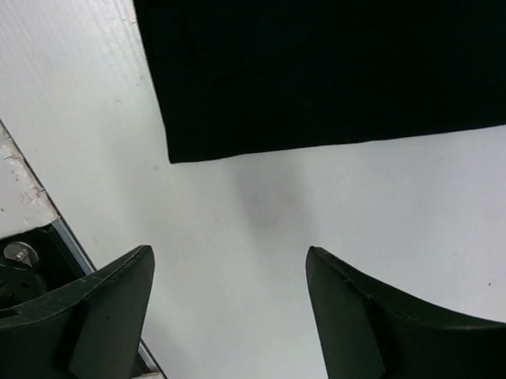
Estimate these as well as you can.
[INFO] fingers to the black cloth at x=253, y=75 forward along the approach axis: 12cm
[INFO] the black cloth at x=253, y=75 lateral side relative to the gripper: right
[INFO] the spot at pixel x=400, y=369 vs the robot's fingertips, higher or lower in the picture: lower
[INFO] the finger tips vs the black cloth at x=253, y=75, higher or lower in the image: lower
